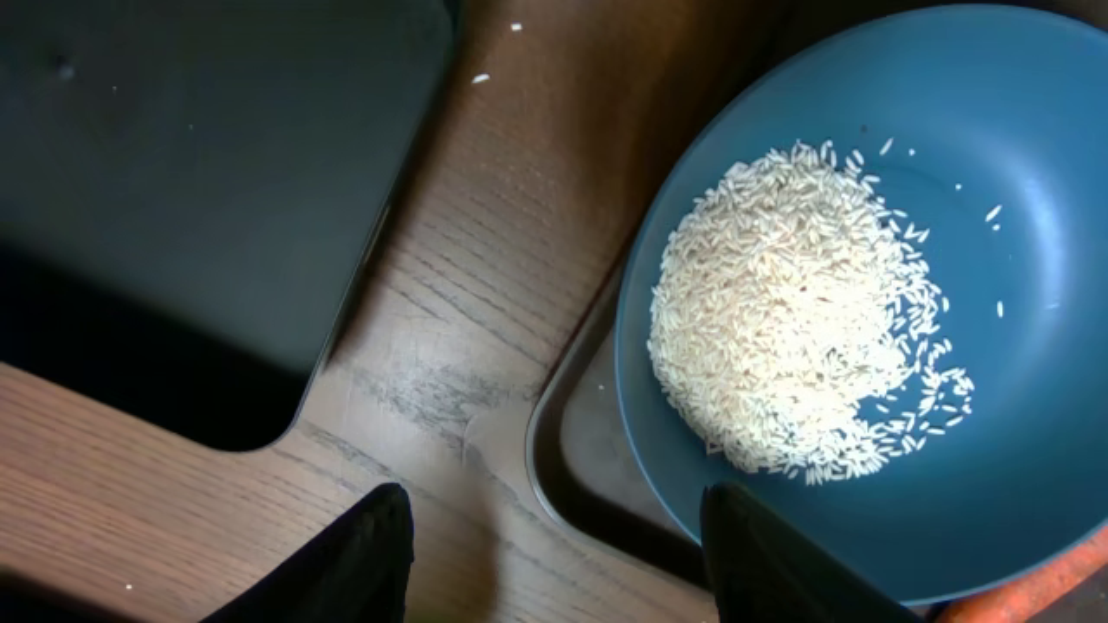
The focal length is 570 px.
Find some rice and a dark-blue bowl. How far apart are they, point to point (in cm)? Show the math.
Rice: at (790, 286), depth ≈ 21.5 cm
Dark-blue bowl: at (975, 80), depth ≈ 18.5 cm
Offset across the image ≈ 8.4 cm
Depth offset = 21.5 - 18.5 = 3.0 cm
Straight-line distance = √(offset across the image² + depth offset²) = √(8.4² + 3.0²) = 8.9 cm
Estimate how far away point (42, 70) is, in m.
0.204
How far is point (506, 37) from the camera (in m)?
0.204
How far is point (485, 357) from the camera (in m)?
0.234
